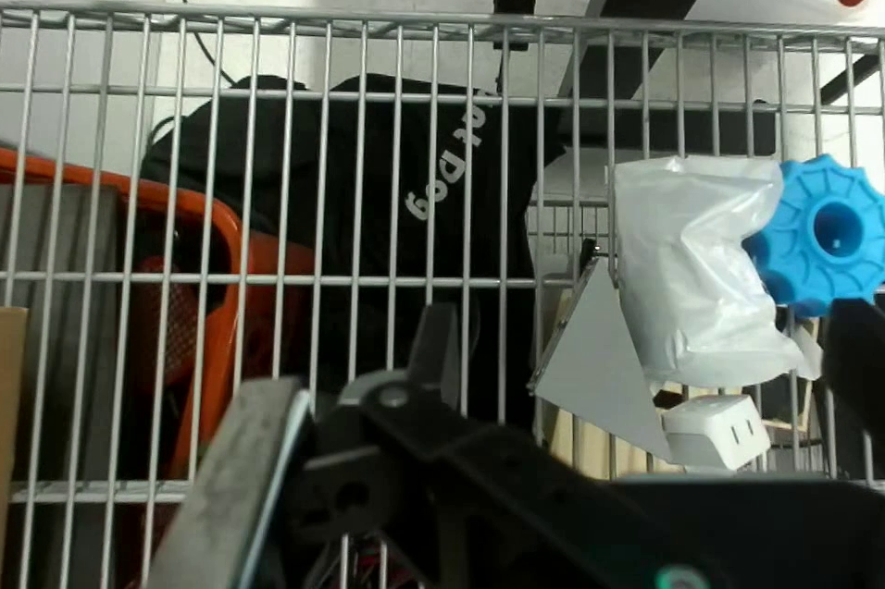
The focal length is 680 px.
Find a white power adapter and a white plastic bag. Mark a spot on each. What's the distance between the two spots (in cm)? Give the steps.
White power adapter: at (716, 431), depth ~ 33.0 cm
White plastic bag: at (698, 271), depth ~ 32.6 cm
Gap in the image plane ~ 7.9 cm
Depth gap = 33.0 - 32.6 = 0.4 cm
Distance = sqrt(gap in the image plane**2 + depth gap**2) = sqrt(7.9**2 + 0.4**2) = 7.9 cm
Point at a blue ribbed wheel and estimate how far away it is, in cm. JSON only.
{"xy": [832, 234], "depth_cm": 35.7}
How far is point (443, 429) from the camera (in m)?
0.10
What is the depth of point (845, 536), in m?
0.08
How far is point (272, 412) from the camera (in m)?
0.11
